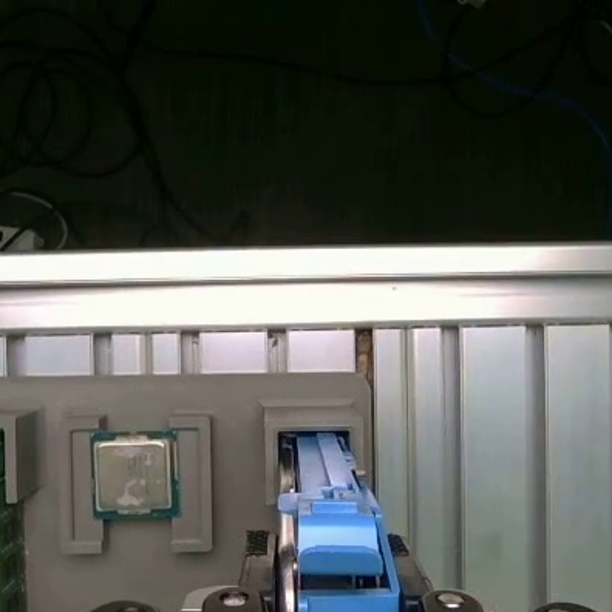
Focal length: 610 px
Is the width of the processor chip over 5.8 cm? Answer in JSON.
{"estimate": false}
In the image, to move the grey parts tray near x=87, y=560 to the processor chip, is the direction down or up? Answer in JSON.
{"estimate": "up"}
which way must the processor chip travel sideways to end up centred in the photo? Answer in JSON.
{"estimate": "right"}
